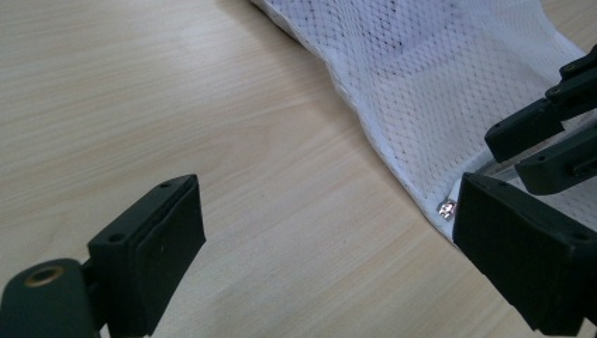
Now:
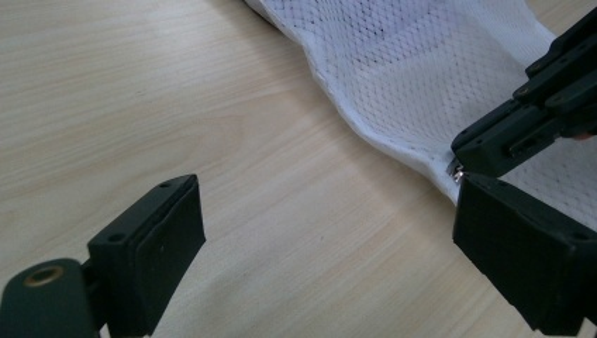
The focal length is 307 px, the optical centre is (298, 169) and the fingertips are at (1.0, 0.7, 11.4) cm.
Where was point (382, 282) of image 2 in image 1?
[402, 285]
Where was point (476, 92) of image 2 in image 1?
[497, 100]
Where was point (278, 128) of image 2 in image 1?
[302, 138]
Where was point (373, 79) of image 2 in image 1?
[393, 90]
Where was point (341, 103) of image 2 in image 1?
[364, 114]
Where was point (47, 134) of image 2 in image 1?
[93, 143]
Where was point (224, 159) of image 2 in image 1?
[252, 167]
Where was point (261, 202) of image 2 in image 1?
[286, 207]
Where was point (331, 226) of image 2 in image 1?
[353, 230]
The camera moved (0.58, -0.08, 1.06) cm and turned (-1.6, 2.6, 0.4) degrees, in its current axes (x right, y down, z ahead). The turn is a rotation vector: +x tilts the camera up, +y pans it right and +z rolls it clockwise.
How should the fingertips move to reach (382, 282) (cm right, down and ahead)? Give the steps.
Match in image 1: (402, 285)
Lens distortion: small
Corrected for the turn = (402, 285) rotated by (1.6, -2.6, -0.4) degrees = (387, 273)
Parallax in y = 273 - 282 = -9 px, too small to triangulate
Depth ≈ 16.4 cm
Right of the camera = (x - centre x) × depth / focal length = (382 - 298) × 16.4 / 307 = 4.5 cm
Down from the camera = (y - centre y) × depth / focal length = (282 - 169) × 16.4 / 307 = 6.0 cm
Offset = (right, down, depth) - fingertips = (4.5, 6.0, 16.4) - (1.0, 0.7, 11.4) = (3.5, 5.3, 5.0) cm
Between the fingers? no
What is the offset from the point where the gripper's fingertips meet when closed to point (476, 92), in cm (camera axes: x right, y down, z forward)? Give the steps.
Match in image 1: (497, 100)
Lens distortion: small
Corrected for the turn = (497, 100) rotated by (1.6, -2.6, -0.4) degrees = (478, 92)
Parallax in x = 478 - 476 = 2 px, too small to triangulate
Depth ≈ 23.7 cm
Right of the camera ≈ 13.9 cm
Down from the camera ≈ -6.0 cm
Offset = (right, down, depth) - fingertips = (13.9, -6.0, 23.7) - (1.0, 0.7, 11.4) = (12.9, -6.7, 12.3) cm
Between the fingers? no
